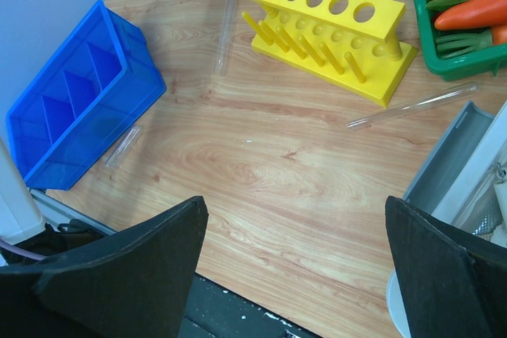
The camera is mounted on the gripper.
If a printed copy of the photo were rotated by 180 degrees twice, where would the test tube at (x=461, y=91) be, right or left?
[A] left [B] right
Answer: B
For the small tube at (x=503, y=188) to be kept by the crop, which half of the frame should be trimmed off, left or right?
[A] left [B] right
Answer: A
